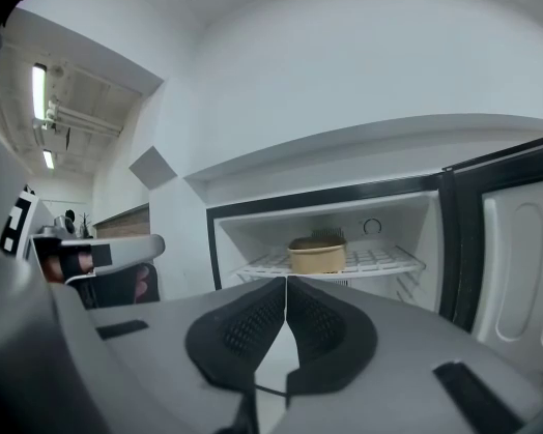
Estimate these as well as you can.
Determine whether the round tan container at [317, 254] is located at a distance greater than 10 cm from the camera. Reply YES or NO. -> YES
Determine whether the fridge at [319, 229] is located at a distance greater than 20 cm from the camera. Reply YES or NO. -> YES
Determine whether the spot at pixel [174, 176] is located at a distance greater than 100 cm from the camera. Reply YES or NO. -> NO
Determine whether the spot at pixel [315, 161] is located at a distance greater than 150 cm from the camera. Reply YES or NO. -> NO
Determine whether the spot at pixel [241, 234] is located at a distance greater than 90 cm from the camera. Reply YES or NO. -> NO
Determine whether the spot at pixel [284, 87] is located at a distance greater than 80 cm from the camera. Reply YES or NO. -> NO
